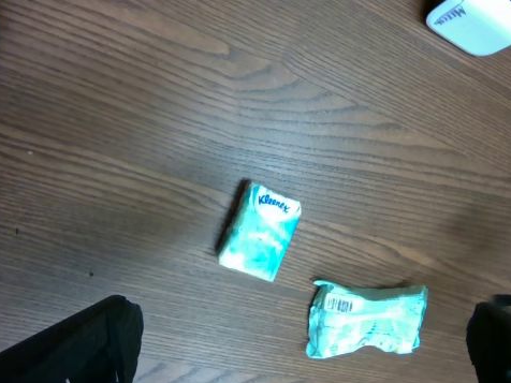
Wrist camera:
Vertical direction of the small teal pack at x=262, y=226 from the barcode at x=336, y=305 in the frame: up
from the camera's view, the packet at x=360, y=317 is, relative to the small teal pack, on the right.
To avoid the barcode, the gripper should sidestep left.
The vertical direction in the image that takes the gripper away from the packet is up.
